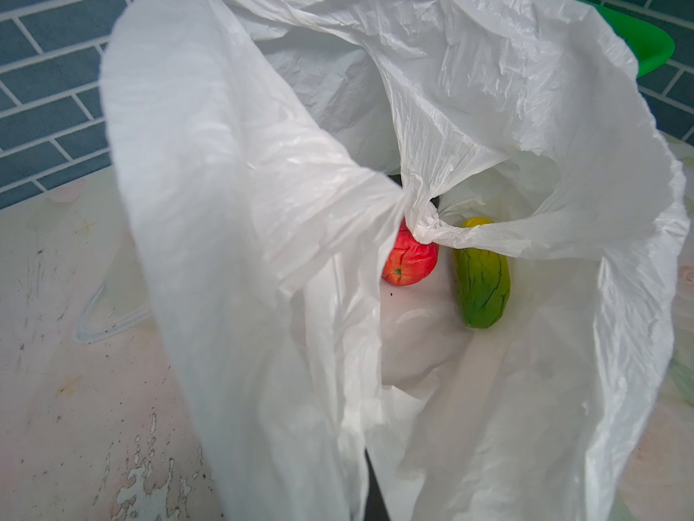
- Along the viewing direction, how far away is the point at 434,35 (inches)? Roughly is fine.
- ~7 in
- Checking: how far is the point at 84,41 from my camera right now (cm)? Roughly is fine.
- ~41 cm
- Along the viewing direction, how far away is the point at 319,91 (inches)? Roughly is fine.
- ~10 in
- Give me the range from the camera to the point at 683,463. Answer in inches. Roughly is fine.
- ~9 in
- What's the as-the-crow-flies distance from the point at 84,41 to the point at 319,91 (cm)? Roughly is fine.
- ~39 cm
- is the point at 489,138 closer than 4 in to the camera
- no
